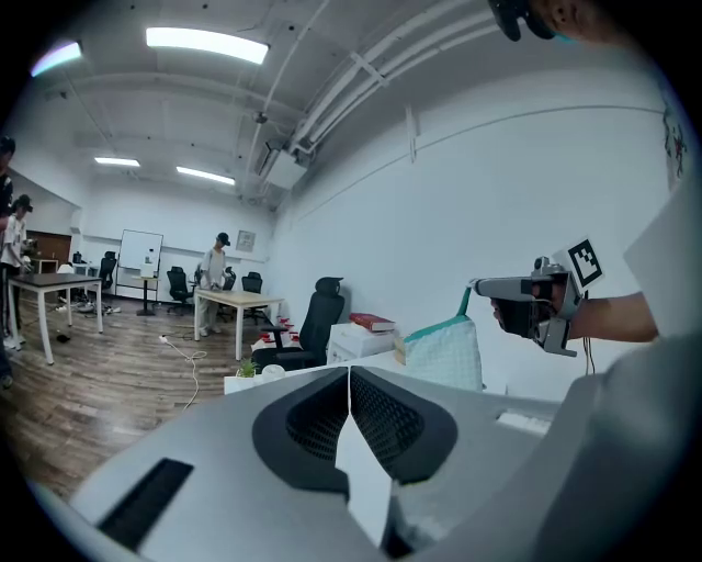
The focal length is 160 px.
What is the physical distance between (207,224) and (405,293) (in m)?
4.984

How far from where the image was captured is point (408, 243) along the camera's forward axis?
3.379 feet

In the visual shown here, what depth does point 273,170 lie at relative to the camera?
7.787 ft

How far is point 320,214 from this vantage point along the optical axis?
2105 mm

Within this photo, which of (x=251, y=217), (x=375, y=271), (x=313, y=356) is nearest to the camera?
(x=313, y=356)

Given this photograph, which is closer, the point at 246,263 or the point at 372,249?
the point at 372,249

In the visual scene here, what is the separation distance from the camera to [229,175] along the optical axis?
2996 mm

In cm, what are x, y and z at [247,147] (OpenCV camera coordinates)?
(-199.6, -261.9, 237.1)

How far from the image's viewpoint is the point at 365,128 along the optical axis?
5.110ft

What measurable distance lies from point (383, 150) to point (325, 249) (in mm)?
1191

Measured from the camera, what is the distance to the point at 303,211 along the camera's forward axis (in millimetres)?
2670

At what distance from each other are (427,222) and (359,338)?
31.38 inches

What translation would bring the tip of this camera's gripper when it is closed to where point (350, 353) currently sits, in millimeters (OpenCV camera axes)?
(-9, 355, 799)

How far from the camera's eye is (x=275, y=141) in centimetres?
193.3

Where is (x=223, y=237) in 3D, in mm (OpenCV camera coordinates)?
(-2024, -720, 2216)

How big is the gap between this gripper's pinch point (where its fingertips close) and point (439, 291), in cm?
87.2

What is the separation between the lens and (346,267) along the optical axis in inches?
60.14

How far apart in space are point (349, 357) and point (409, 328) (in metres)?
0.397

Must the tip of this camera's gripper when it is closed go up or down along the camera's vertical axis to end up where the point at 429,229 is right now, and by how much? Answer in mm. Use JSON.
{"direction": "up", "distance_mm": 372}

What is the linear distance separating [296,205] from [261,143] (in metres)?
1.365

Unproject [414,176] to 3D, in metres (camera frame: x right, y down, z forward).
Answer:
(0.453, -0.764, 1.027)

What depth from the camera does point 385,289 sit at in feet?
3.745

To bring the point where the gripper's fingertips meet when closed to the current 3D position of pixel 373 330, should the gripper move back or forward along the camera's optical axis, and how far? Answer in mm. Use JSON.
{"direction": "forward", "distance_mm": 827}

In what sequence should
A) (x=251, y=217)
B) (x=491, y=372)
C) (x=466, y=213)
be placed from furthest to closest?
(x=251, y=217) → (x=466, y=213) → (x=491, y=372)

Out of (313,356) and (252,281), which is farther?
(252,281)

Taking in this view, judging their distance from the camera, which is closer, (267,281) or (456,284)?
(456,284)

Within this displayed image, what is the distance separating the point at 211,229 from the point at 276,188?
207.2cm
